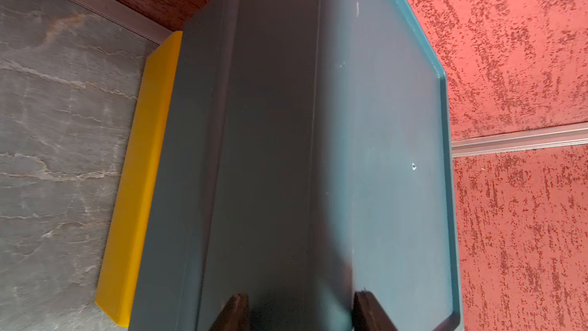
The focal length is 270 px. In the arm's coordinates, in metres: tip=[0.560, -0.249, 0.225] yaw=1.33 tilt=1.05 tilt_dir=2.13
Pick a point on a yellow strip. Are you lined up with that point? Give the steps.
Yellow strip: pixel (114, 297)
Where the gripper would land if it went straight down: (301, 305)
Offset right in the picture: about -0.012 m
Offset up in the picture: about -0.021 m (as if seen from straight overhead; perspective puts the point's pixel above the landing spot)
Picture right, in the arm's axes = (cos(yaw), sin(yaw)) = (cos(1.33), sin(1.33)) = (0.238, 0.971)
Picture up, in the arm's axes = (-sin(yaw), cos(yaw)) = (-0.971, 0.238)
Move = offset right * picture right + offset up * picture up = -0.012 * (0.238, 0.971) + (-0.021) * (-0.971, 0.238) = (0.018, -0.017) m
Target = tip + move = (0.560, -0.249) + (0.018, -0.017) = (0.578, -0.266) m
Length of the move = sqrt(0.018^2 + (-0.017)^2) = 0.025 m
Lined up (within 0.02 m)? 0.025 >= 0.02, so no
